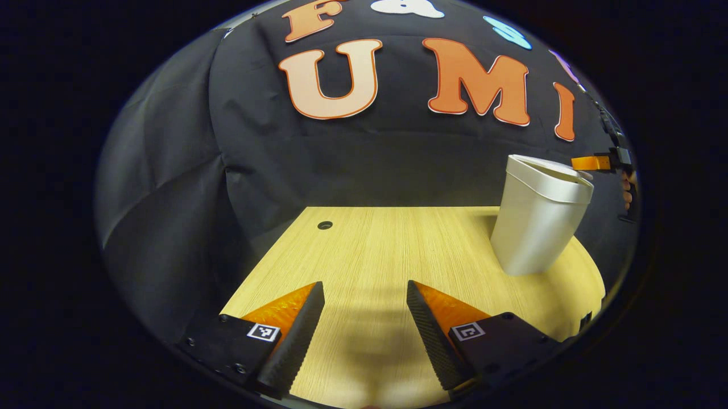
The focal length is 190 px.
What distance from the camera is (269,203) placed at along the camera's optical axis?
0.589 meters

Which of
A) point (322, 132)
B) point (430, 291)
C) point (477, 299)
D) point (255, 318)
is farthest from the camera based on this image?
point (322, 132)

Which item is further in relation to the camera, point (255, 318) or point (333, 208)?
point (333, 208)

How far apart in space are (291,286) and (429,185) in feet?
1.656

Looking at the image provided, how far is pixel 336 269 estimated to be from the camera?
15.17 inches

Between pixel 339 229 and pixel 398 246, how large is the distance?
7.23 inches

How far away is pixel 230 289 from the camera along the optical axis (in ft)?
1.473

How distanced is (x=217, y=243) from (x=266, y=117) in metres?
0.480

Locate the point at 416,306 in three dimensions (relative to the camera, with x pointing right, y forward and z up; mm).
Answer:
(39, 115, -83)

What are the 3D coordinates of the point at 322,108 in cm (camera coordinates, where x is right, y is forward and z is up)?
(-11.6, 42.0, 31.3)

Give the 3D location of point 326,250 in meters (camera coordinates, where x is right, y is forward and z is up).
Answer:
(-0.096, 0.445, -0.122)

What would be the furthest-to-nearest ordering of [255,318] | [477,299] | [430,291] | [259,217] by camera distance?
[259,217]
[477,299]
[430,291]
[255,318]

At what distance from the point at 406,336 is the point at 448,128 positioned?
1.816 feet

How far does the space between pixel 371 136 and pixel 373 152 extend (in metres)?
0.054

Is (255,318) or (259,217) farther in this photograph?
(259,217)

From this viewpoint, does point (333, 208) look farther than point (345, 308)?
Yes

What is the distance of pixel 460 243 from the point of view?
426 mm

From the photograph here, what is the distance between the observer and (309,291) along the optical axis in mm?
126

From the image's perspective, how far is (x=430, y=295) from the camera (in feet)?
0.384

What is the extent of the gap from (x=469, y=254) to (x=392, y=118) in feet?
1.455

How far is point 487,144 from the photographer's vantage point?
0.427 metres

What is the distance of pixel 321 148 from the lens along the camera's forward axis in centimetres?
50.1

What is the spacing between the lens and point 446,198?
22.69 inches
